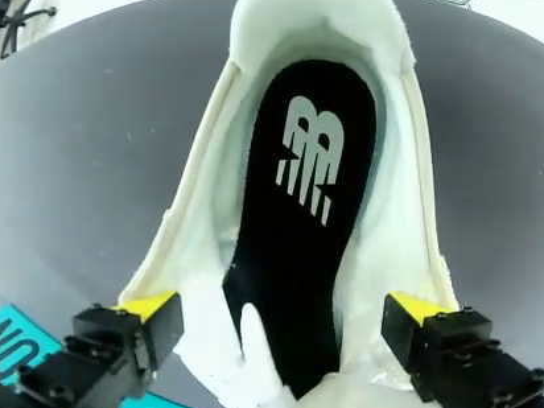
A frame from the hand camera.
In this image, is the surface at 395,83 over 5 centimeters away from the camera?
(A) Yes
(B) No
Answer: (A) Yes
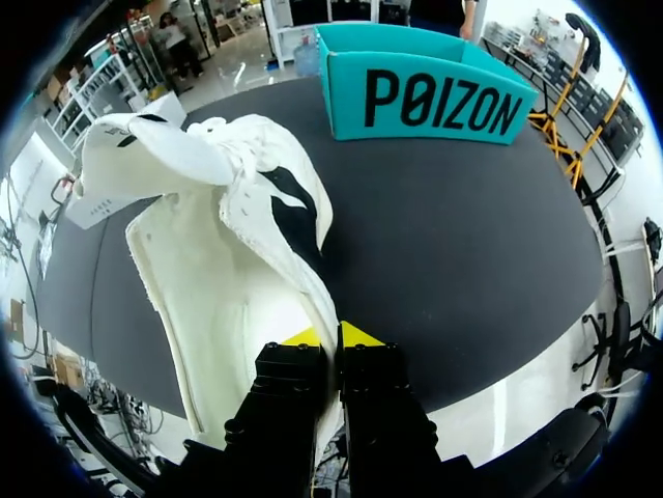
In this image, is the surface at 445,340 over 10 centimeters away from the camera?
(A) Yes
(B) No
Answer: (A) Yes
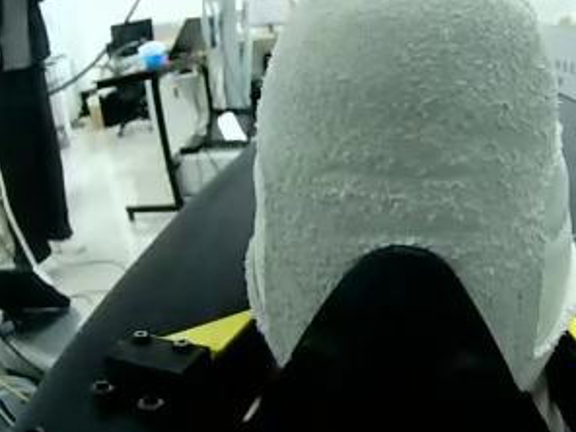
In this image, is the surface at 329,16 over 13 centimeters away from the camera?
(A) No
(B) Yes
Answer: (A) No
